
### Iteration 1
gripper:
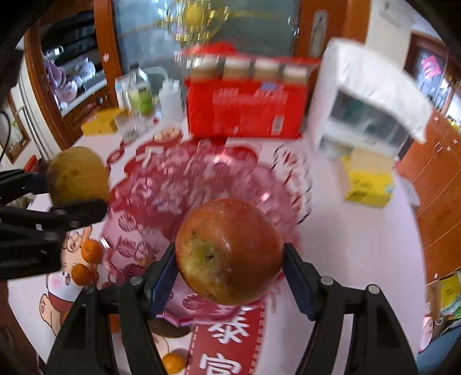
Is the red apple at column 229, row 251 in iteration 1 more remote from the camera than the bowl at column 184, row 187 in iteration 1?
no

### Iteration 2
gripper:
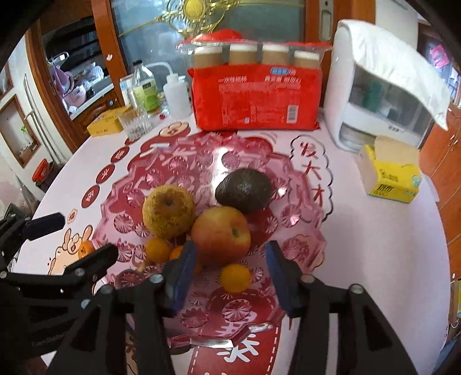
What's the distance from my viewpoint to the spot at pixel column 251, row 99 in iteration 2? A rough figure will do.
About 31 centimetres.
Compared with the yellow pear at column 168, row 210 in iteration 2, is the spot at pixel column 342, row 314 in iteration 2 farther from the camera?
no
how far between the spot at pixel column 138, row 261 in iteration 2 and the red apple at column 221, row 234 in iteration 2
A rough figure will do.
Somewhere around 12 centimetres.
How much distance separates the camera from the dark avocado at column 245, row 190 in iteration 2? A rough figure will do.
It's about 20 centimetres away.
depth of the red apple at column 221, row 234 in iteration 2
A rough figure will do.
17 centimetres or so.
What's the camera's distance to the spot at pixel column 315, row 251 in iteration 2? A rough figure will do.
About 15 centimetres.
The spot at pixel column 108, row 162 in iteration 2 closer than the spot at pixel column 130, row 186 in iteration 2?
no
